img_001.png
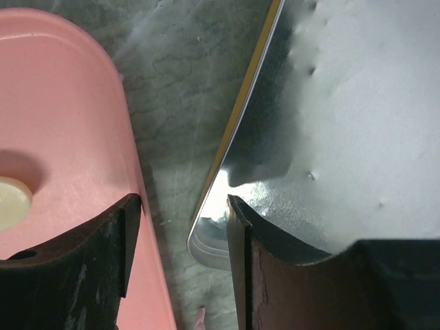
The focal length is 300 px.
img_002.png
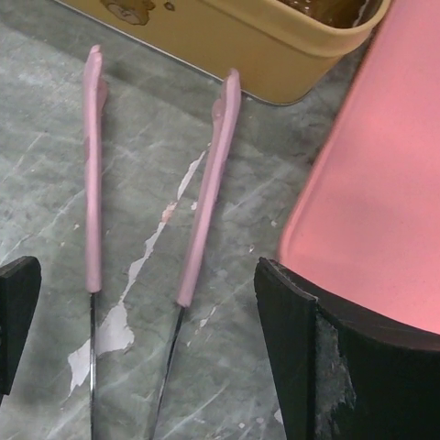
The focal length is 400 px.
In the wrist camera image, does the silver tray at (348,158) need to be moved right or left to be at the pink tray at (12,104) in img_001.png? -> left
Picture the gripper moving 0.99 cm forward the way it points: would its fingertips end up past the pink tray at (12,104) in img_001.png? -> Nope
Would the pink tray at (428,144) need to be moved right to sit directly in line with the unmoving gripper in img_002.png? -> Nope
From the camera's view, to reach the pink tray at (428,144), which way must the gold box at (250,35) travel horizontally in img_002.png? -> right
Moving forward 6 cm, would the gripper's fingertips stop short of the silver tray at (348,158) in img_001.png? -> Nope
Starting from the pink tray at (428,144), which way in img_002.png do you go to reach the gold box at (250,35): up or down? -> up
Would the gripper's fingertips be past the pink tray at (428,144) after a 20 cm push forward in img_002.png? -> Yep
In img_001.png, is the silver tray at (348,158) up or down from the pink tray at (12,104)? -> down
